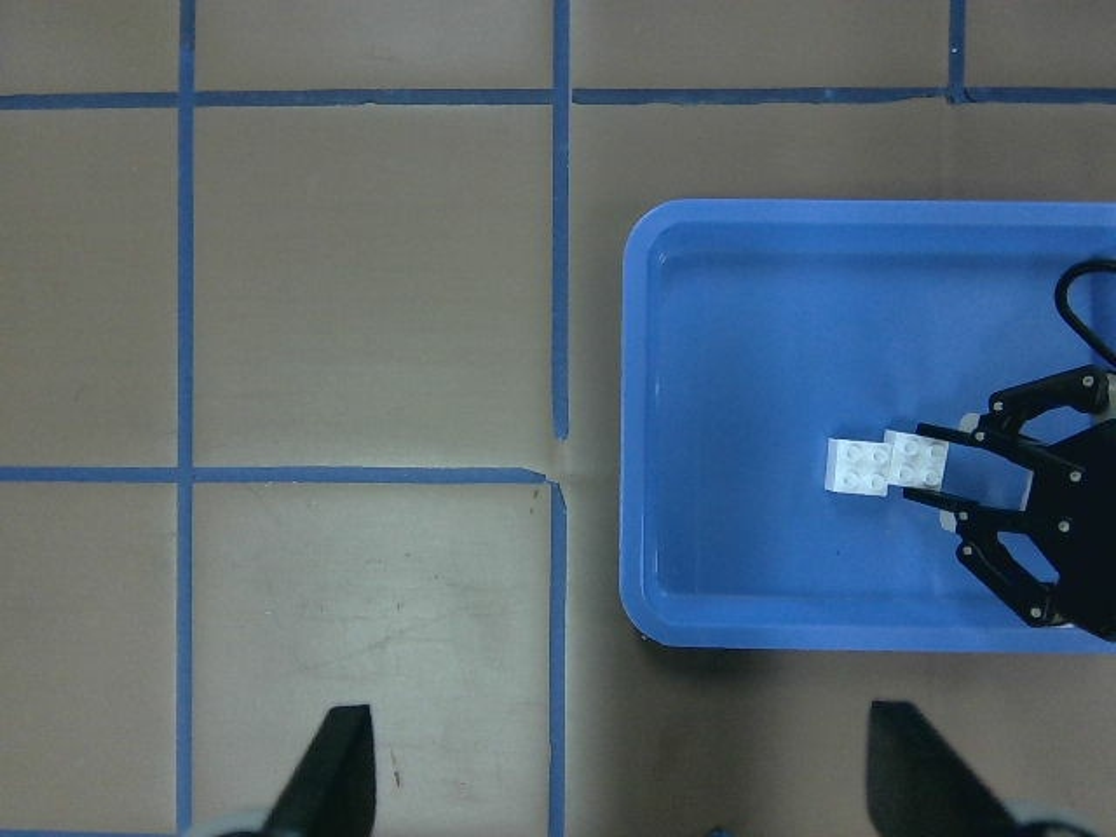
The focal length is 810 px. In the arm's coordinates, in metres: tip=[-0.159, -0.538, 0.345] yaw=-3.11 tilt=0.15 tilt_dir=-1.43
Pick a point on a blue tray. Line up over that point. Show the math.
Blue tray: at (792, 323)
Where the gripper would land: (597, 531)
Offset right in the picture ≈ 0.125 m
Offset up in the picture ≈ 0.128 m
Picture right, in the arm's axes = (cos(yaw), sin(yaw)) = (cos(-3.11), sin(-3.11)) = (-1.000, -0.032)
Picture up, in the arm's axes = (-sin(yaw), cos(yaw)) = (0.032, -1.000)
Move = offset right × picture right + offset up × picture up = 0.125 × (-1.000, -0.032) + 0.128 × (0.032, -1.000) = (-0.121, -0.132) m
New position = tip + move = (-0.159, -0.538) + (-0.121, -0.132) = (-0.280, -0.670) m
Length of the move = √((-0.121)² + (-0.132)²) = 0.179 m
Lined up before the move (within 0.02 m)? 0.179 ≥ 0.02, so no
